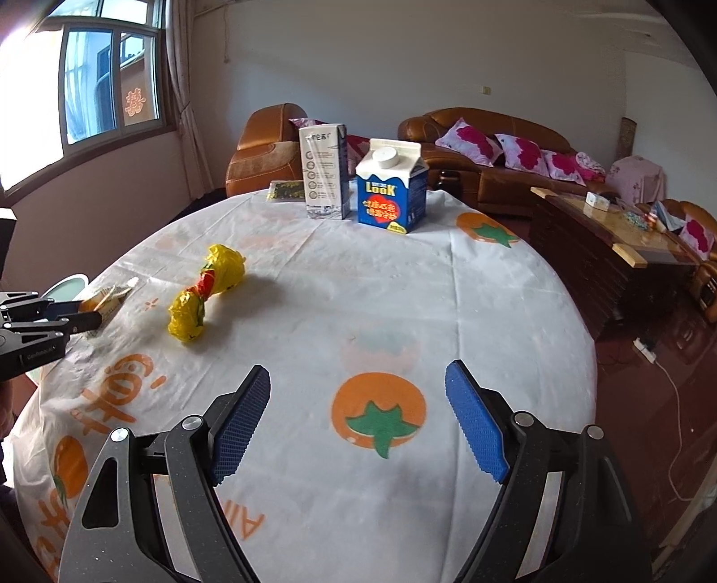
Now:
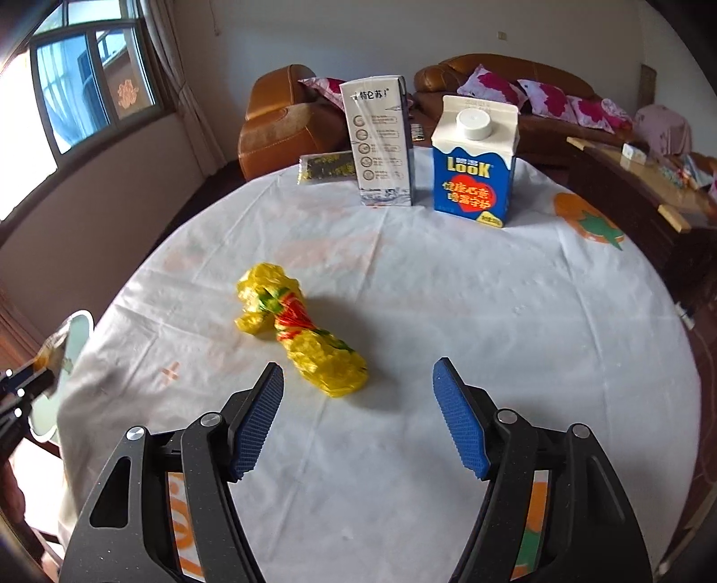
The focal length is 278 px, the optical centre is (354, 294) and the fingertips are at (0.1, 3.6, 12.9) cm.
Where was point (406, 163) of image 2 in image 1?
[339, 187]
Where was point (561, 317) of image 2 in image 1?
[430, 282]
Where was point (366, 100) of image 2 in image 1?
[315, 140]
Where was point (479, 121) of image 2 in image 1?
[388, 155]
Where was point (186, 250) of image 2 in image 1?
[175, 236]
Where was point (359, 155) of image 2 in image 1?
[307, 180]
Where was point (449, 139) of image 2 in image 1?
[367, 168]
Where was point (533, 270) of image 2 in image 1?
[418, 257]
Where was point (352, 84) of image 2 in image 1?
[308, 128]
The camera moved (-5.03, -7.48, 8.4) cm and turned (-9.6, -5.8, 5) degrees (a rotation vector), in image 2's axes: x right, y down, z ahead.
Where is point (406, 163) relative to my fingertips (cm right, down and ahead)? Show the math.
Same point in image 1: (339, 187)
Lens distortion: too large to triangulate
Depth ≈ 23.9 cm
Right of the camera ≈ 4.9 cm
Down from the camera ≈ -12.4 cm
From the fingertips = (right, down, depth) − fingertips = (4.9, -12.4, 23.9) − (0.1, 3.6, 12.9) = (4.8, -16.0, 11.0) cm
Between the fingers? no
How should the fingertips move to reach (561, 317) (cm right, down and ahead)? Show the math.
Same point in image 1: (430, 282)
Lens distortion: too large to triangulate
Depth ≈ 15.0 cm
Right of the camera ≈ 14.1 cm
Down from the camera ≈ 1.6 cm
From the fingertips = (right, down, depth) − fingertips = (14.1, 1.6, 15.0) − (0.1, 3.6, 12.9) = (14.0, -2.0, 2.1) cm
Between the fingers? no
